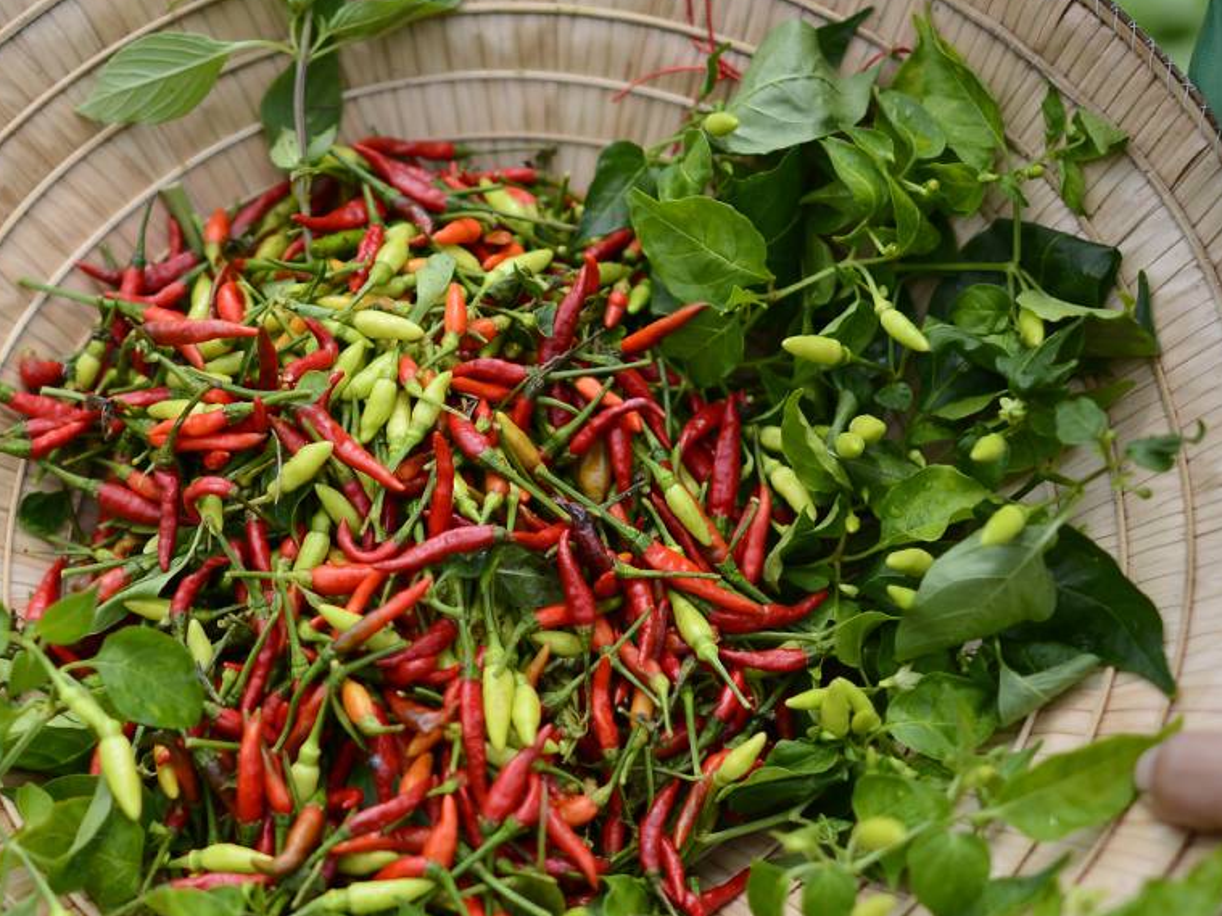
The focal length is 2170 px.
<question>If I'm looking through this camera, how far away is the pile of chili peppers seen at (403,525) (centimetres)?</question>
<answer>52.8 cm</answer>
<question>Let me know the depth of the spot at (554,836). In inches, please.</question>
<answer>19.9 in</answer>
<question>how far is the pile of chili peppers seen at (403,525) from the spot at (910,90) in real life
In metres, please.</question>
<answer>0.162 m</answer>
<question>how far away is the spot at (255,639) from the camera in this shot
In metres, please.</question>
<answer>0.537 m</answer>
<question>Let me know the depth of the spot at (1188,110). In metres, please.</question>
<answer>0.490 m</answer>
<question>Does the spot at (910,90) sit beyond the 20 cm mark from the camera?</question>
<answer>Yes</answer>
